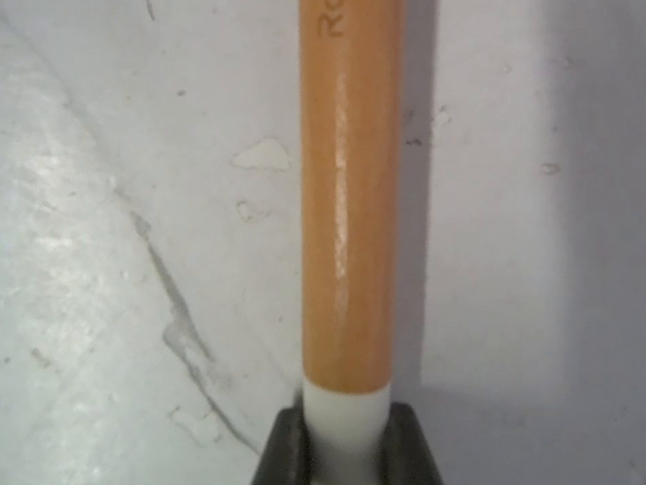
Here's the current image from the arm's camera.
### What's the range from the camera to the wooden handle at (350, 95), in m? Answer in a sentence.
The distance between the lens and the wooden handle at (350, 95) is 0.074 m.

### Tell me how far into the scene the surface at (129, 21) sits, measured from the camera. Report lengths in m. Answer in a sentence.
The range from the camera to the surface at (129, 21) is 0.089 m.

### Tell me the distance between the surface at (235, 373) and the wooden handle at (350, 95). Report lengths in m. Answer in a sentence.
The actual distance between the surface at (235, 373) and the wooden handle at (350, 95) is close to 0.061 m.

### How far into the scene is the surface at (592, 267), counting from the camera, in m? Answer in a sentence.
The distance from the camera to the surface at (592, 267) is 0.099 m.

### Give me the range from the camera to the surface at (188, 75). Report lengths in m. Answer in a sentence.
Relative to the camera, the surface at (188, 75) sits at a depth of 0.091 m.

